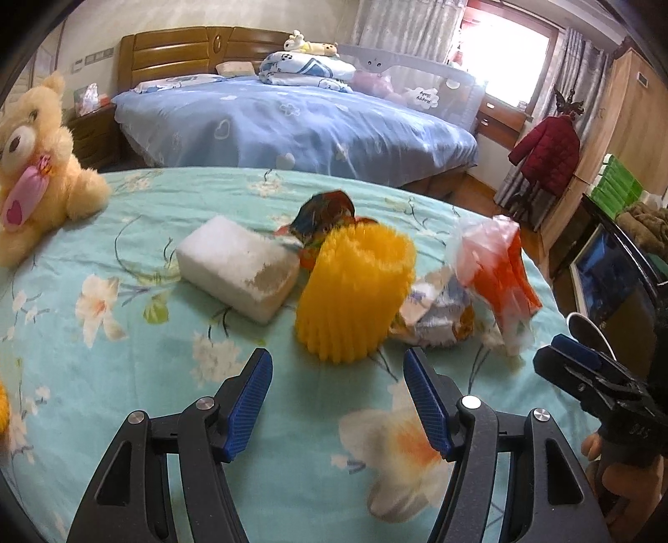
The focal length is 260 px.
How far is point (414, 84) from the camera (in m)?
1.49
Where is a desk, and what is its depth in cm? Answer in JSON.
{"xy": [125, 376], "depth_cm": 11.7}
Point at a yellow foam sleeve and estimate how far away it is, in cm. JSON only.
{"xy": [355, 293], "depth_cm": 12.3}
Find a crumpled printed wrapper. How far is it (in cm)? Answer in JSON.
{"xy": [439, 318], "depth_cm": 16.4}
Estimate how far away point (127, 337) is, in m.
0.14
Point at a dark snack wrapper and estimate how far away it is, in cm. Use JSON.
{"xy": [324, 217], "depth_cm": 17.8}
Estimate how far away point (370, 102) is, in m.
1.15
